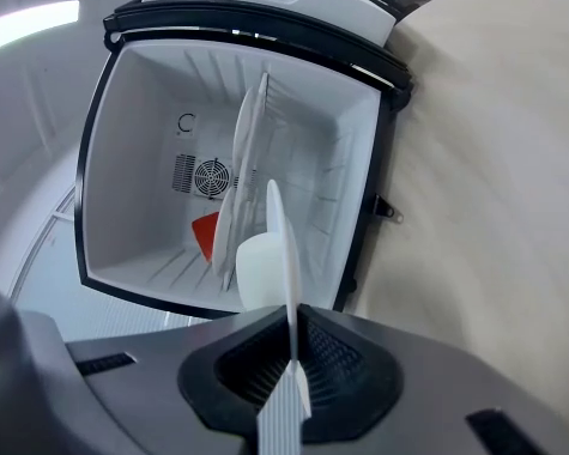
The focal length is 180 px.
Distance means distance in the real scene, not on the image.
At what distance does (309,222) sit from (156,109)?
17.07 inches

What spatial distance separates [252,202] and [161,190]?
23.3cm

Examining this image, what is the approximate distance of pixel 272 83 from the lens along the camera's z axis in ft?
0.828

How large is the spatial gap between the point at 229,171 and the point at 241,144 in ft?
0.586

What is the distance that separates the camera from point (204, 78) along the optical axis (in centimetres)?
25.8

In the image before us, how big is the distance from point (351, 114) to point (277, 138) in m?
0.194

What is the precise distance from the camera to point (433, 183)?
6.99 inches

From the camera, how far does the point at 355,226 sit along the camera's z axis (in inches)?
10.25

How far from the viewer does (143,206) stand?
349 millimetres

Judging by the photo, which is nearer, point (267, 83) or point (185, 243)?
point (267, 83)

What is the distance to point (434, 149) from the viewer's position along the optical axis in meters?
0.175

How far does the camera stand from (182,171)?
15.84 inches

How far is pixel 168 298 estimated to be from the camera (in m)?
0.247

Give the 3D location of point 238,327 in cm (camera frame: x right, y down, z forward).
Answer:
(-2.2, 4.7, 7.9)

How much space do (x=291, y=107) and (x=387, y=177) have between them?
0.778 ft

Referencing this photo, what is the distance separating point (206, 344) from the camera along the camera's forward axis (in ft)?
0.204

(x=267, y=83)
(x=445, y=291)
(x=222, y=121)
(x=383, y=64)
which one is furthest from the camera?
(x=222, y=121)

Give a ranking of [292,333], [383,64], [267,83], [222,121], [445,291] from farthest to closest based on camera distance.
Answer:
[222,121] → [267,83] → [383,64] → [445,291] → [292,333]

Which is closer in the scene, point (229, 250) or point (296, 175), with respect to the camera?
point (229, 250)

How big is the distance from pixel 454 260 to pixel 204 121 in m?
0.529

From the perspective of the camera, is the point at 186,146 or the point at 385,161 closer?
the point at 385,161

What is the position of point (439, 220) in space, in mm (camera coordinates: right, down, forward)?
(178, -6, 166)

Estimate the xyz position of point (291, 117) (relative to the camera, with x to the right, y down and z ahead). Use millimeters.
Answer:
(13, -254, 377)
